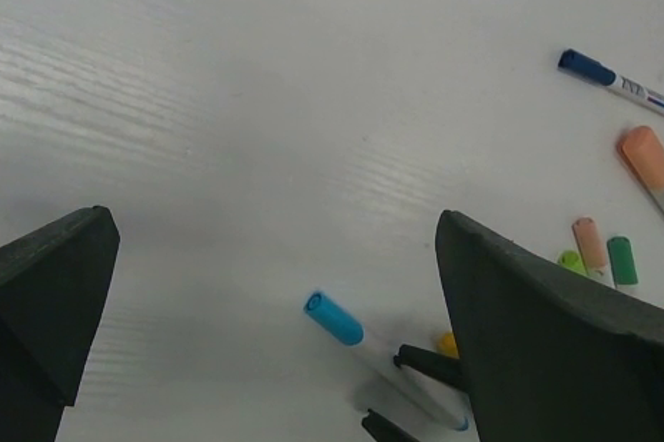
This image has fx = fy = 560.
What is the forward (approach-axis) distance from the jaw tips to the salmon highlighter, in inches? Looking down the gripper's axis, the fingertips are behind the salmon highlighter by 5.8 inches.
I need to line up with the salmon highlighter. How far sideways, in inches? The lateral shift required before the jaws line up with the salmon highlighter is 8.9 inches right.
